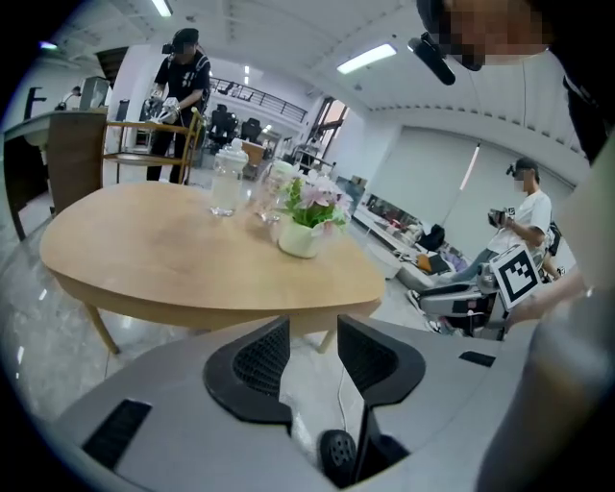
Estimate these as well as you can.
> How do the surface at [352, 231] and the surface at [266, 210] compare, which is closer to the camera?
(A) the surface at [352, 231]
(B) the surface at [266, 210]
B
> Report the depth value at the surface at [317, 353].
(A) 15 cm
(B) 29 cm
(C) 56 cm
C
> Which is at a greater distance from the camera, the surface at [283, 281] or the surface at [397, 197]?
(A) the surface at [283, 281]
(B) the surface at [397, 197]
B
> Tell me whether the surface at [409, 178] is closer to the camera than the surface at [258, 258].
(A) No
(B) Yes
A
